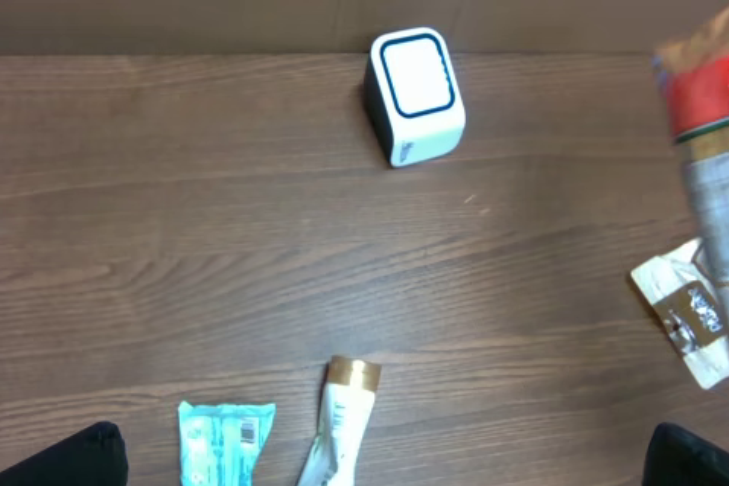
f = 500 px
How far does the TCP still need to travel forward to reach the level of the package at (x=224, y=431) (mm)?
262 millimeters ahead.

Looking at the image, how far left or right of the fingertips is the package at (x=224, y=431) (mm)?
For the package at (x=224, y=431): 136 millimeters to the left.

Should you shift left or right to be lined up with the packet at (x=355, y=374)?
Confirmed: left.

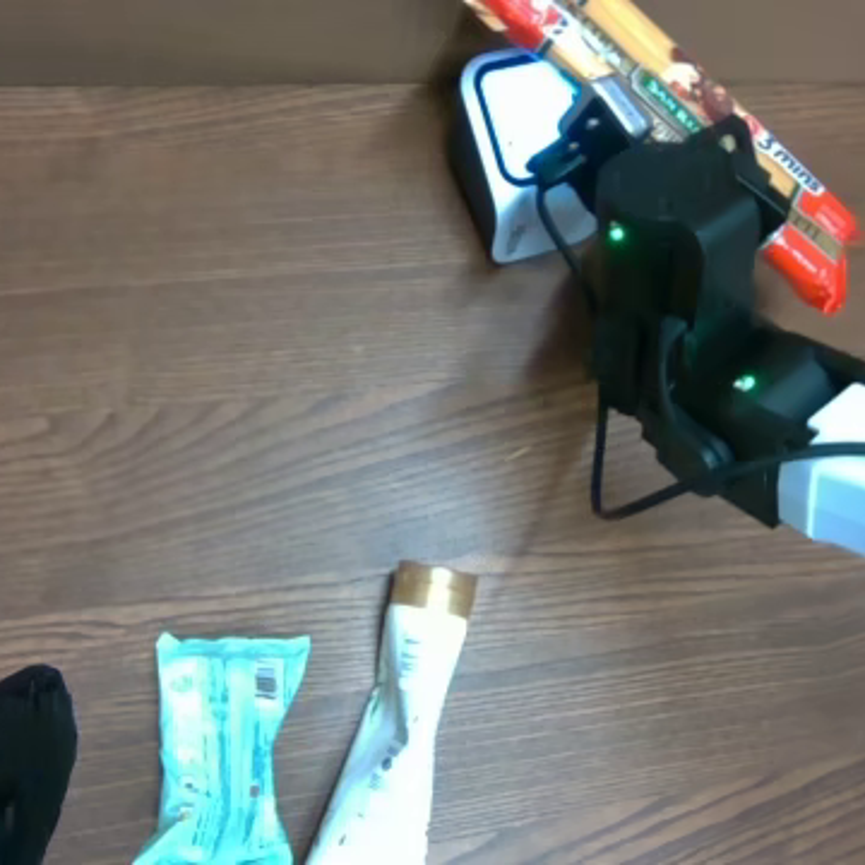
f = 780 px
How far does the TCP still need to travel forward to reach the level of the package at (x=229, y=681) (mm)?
262 millimeters ahead.

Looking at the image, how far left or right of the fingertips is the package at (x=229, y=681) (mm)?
For the package at (x=229, y=681): 136 millimeters to the left.

